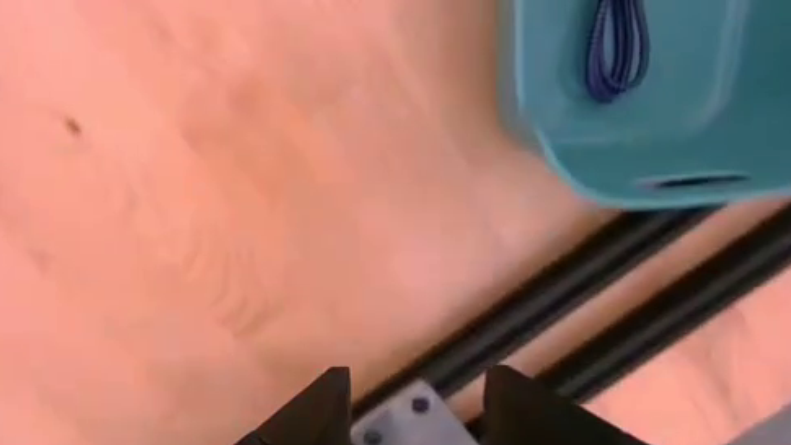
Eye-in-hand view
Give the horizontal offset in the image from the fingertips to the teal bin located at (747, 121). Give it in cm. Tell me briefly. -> From here, 15.8 centimetres to the right.
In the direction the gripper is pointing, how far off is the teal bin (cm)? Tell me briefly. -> About 14.6 centimetres along the axis.
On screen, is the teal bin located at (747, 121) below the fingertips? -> No.
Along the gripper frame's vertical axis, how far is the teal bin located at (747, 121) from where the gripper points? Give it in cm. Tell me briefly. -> Move the gripper 4.8 centimetres up.
